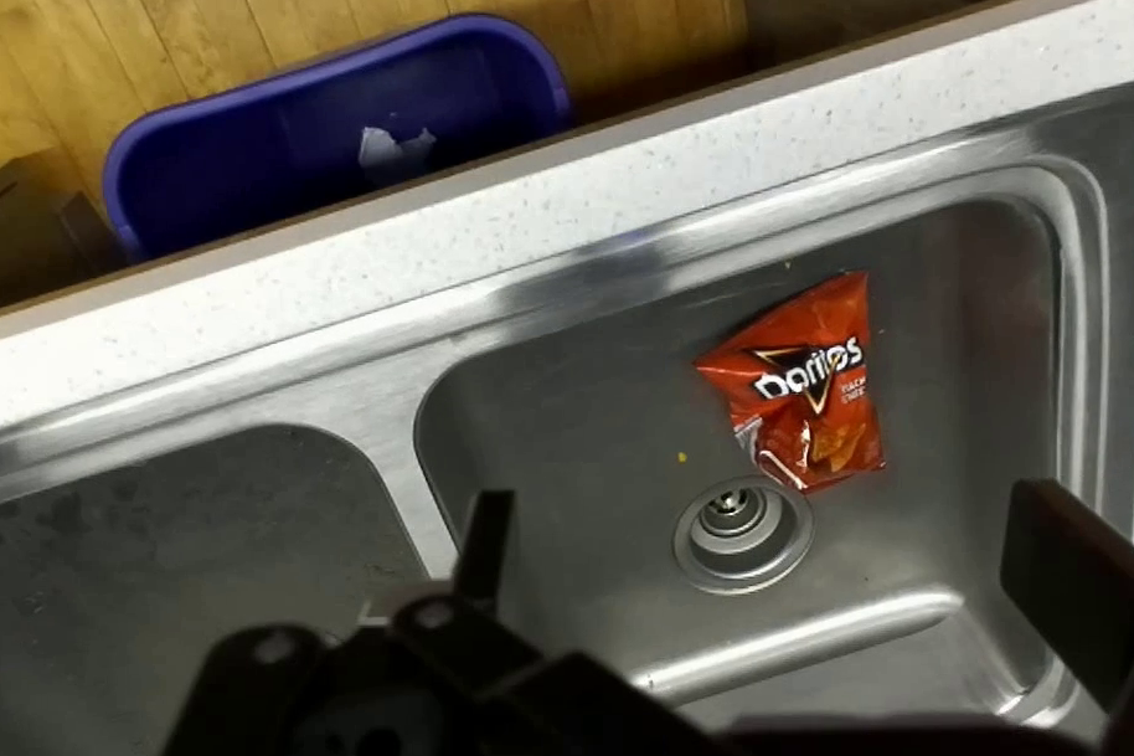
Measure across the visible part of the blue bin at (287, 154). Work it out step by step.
Real size ≈ 38.2 cm
Opposite edges: (103, 200), (554, 59)
Size in pixels = √((554 - 103)² + (200 - 59)²) = 473 px
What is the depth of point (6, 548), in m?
0.617
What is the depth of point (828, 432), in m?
0.601
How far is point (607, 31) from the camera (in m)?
1.188
